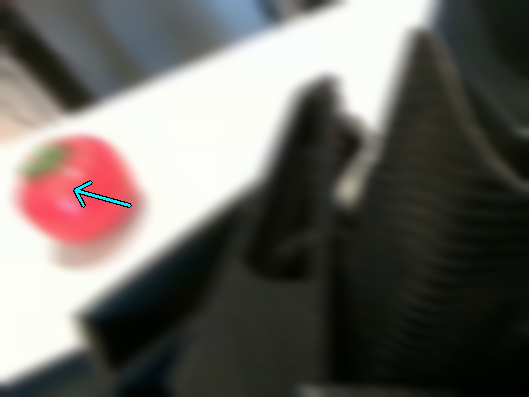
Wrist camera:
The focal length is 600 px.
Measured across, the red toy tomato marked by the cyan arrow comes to 7.3 centimeters.
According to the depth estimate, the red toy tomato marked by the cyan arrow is 40.0 centimeters from the camera.
